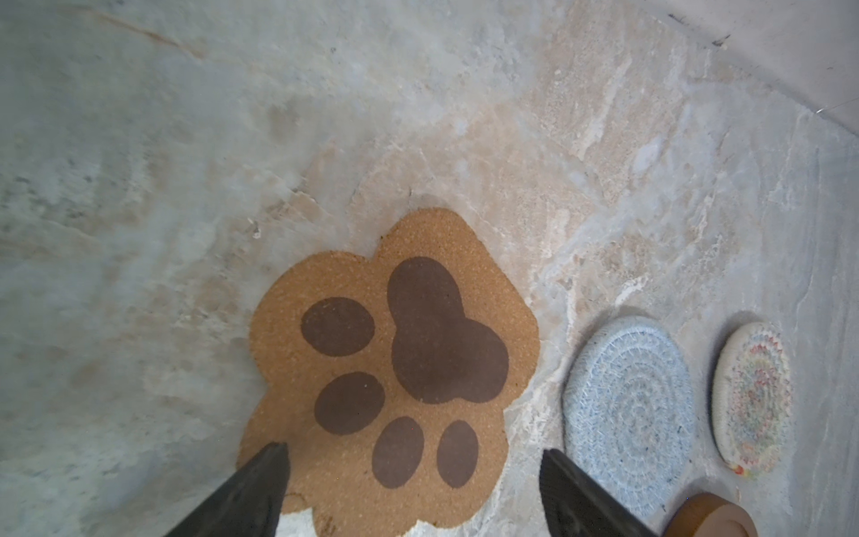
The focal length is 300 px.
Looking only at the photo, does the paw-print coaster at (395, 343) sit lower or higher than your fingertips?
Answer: The paw-print coaster at (395, 343) is higher in the photo.
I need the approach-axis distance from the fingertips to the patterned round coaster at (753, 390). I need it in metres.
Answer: Looks like 0.097m.
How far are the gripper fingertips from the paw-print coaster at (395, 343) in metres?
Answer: 0.035m from the fingertips.
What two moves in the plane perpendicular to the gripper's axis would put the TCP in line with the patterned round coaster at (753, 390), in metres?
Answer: Move the gripper 0.241m to the right and 0.075m down.
